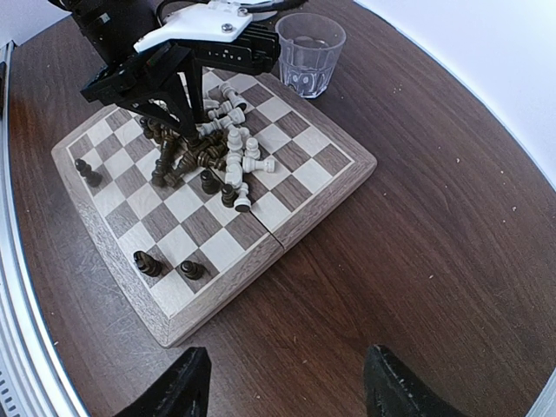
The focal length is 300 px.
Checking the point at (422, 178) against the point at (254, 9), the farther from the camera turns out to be the point at (422, 178).
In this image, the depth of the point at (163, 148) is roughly 284 millimetres.
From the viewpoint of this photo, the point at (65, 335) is 233 millimetres away.
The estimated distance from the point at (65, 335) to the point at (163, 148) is 230 millimetres.
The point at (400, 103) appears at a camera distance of 384 millimetres.
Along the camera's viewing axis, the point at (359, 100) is 379 millimetres out.
